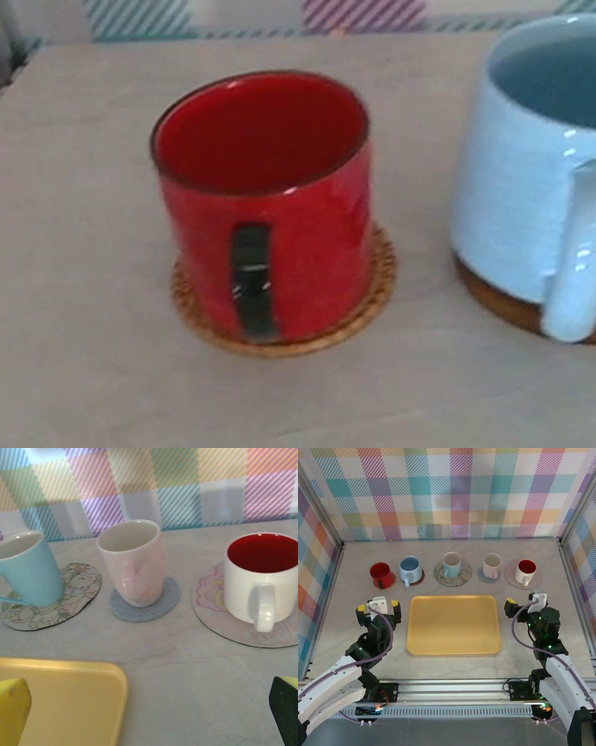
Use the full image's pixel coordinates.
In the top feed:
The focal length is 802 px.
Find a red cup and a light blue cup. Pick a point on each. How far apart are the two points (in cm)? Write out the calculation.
Red cup: at (265, 202), depth: about 28.6 cm
Light blue cup: at (586, 169), depth: about 27.7 cm
Difference across the image: about 11.2 cm
Depth difference = 28.6 - 27.7 = 0.9 cm
Straight-line distance = sqrt(difference across the image^2 + depth difference^2) = sqrt(11.2^2 + 0.9^2) = 11.2 cm
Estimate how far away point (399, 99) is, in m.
0.488
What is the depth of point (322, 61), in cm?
53.8
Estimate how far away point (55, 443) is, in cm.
33.4
